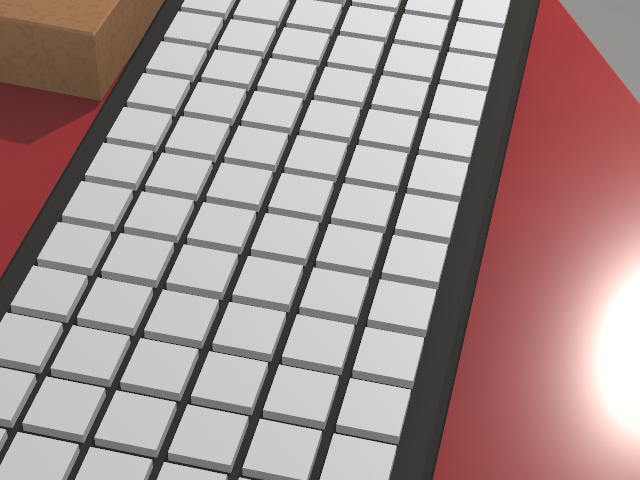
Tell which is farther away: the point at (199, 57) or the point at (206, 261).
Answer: the point at (199, 57)
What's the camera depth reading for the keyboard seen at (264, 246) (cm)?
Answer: approximately 39.9 centimetres
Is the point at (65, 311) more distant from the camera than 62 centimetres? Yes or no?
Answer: no
